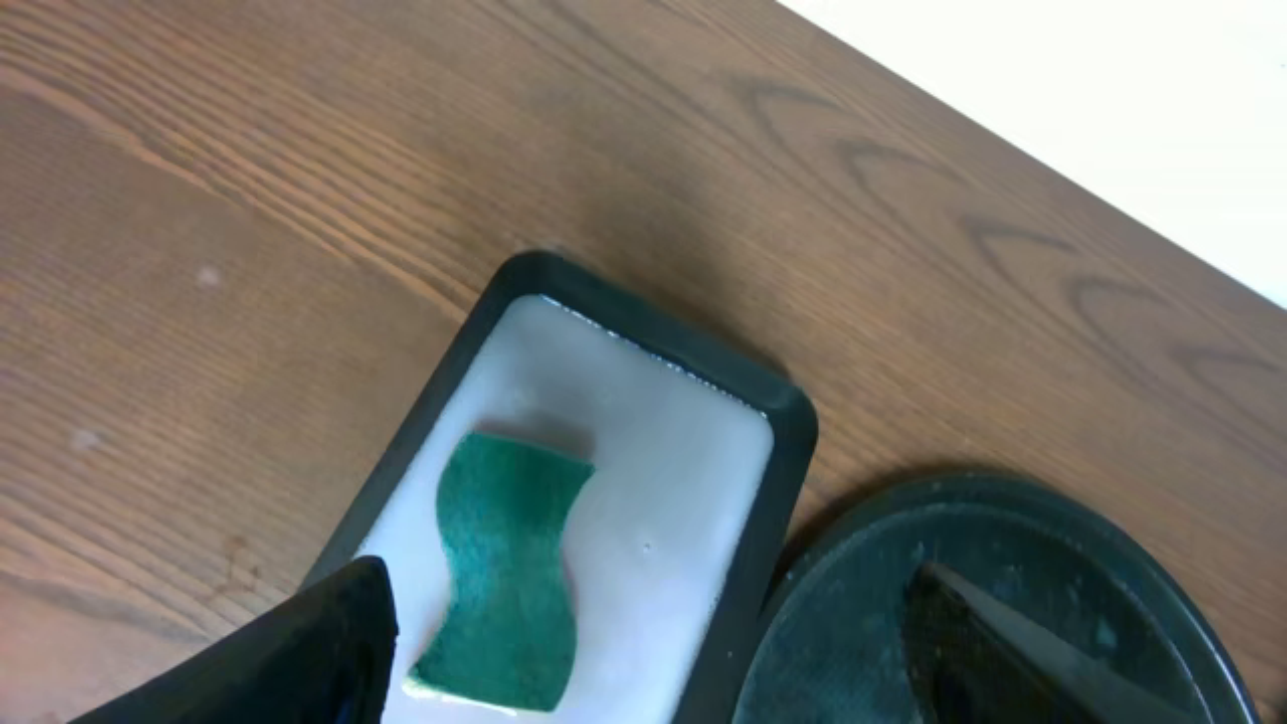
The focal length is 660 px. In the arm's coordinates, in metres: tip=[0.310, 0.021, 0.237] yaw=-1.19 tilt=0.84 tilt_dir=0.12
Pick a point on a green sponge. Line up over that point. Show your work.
Green sponge: pixel (497, 656)
Going straight down, the gripper lands at: (505, 596)
Offset right in the image ≈ -0.002 m
Offset up in the image ≈ -0.024 m
Image right, in the arm's axes = (cos(yaw), sin(yaw)) = (cos(-1.19), sin(-1.19)) = (0.372, -0.928)
Image up, in the arm's axes = (-sin(yaw), cos(yaw)) = (0.928, 0.372)
Move = offset right × image right + offset up × image up = -0.002 × (0.372, -0.928) + (-0.024) × (0.928, 0.372) = (-0.023, -0.007) m
Target = tip + move = (0.310, 0.021) + (-0.023, -0.007) = (0.287, 0.014) m
Distance to move = √((-0.023)² + (-0.007)²) = 0.024 m
Lined up already (within 0.02 m)? 0.024 ≥ 0.02, so no
